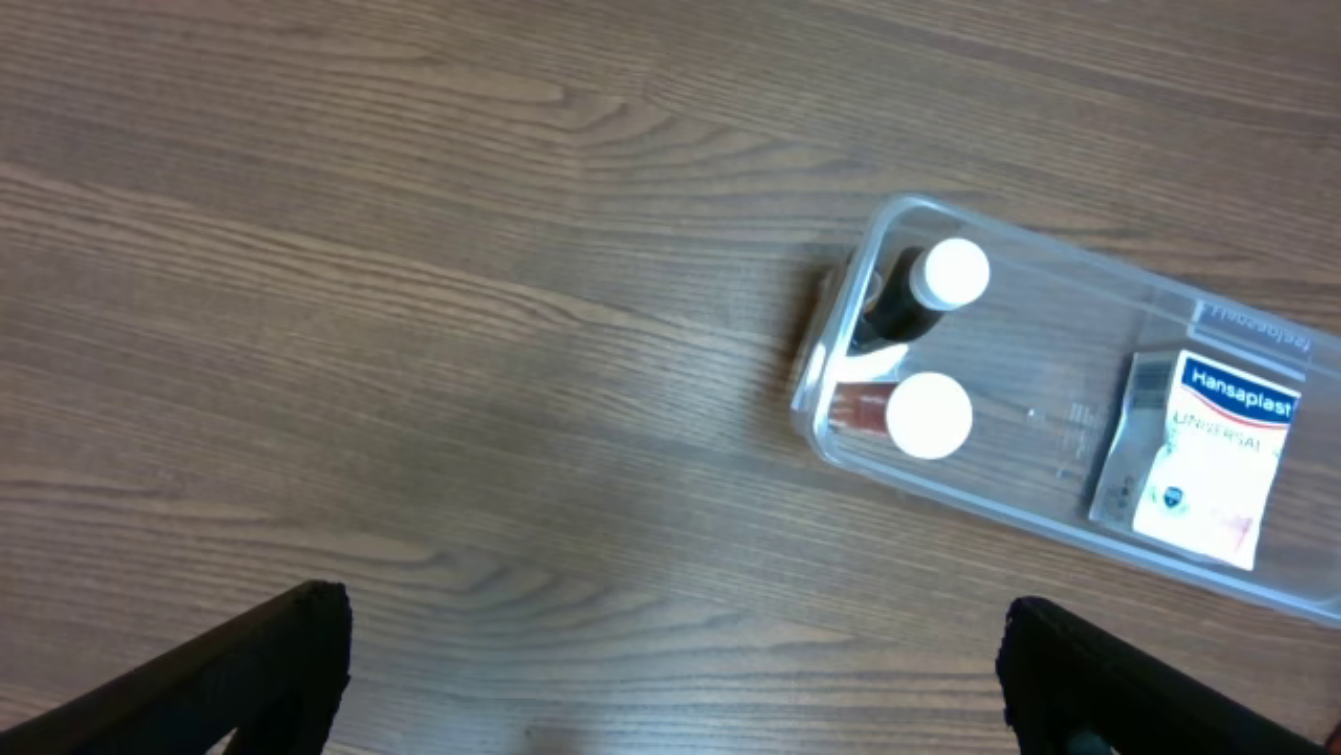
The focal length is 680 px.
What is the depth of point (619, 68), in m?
0.410
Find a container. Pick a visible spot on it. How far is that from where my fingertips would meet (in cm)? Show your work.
Where the fingertips would meet: pixel (666, 620), depth ≈ 9.5 cm
Container: pixel (1036, 347), depth ≈ 42.0 cm
Ahead = object depth − fingertip depth = 42.0 − 9.5 = 32.5 cm
Right of the fingertips ≈ 22.6 cm
Down from the fingertips ≈ -5.4 cm
Straight-line distance = √(ahead² + right² + down²) = √(32.5² + 22.6² + (-5.4)²) = 40.0 cm
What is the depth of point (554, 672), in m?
0.396
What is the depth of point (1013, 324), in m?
0.419
